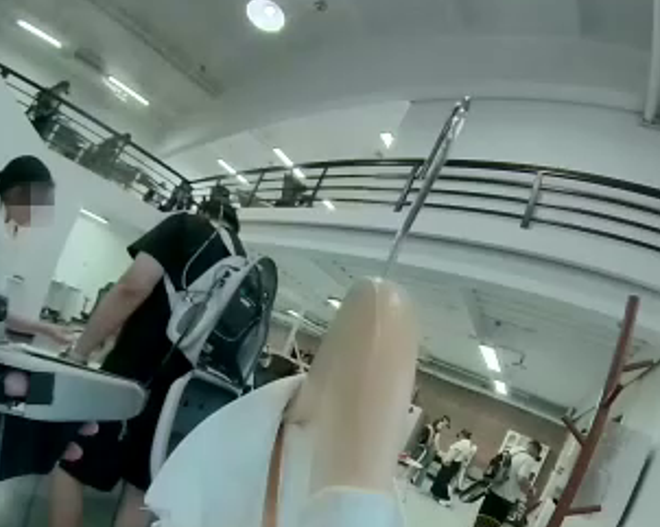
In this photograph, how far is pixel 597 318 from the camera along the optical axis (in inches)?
82.87

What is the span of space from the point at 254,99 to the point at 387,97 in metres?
2.91

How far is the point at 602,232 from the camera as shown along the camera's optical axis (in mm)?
2473

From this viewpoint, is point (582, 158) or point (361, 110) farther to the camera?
point (361, 110)

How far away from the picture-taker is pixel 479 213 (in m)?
3.19

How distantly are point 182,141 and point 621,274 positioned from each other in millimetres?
9119

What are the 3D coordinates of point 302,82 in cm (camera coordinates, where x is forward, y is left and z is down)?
(571.2, 44.6, -311.7)

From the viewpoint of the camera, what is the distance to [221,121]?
23.804 feet

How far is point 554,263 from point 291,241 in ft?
9.34

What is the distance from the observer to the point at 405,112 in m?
4.88

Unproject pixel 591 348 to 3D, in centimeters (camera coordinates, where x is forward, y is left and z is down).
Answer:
(316.9, -303.1, 77.2)

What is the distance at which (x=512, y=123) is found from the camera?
364.1cm

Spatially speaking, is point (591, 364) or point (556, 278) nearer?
point (556, 278)

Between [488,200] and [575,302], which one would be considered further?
[488,200]

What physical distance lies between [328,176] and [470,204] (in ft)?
6.75

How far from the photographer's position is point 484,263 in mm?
2704

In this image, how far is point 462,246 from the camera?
288.3 cm

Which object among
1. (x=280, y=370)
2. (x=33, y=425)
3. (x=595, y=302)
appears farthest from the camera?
(x=280, y=370)

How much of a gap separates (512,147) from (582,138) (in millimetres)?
740

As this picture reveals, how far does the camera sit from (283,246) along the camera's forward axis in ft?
13.90

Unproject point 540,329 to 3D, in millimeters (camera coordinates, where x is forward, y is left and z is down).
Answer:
(3478, -2485, 630)

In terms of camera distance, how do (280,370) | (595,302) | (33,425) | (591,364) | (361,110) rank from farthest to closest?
1. (361,110)
2. (591,364)
3. (280,370)
4. (595,302)
5. (33,425)

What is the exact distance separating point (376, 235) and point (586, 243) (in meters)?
1.90
